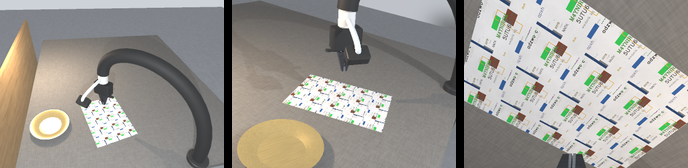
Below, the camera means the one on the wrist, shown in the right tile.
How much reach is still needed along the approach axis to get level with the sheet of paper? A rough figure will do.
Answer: ~109 mm.
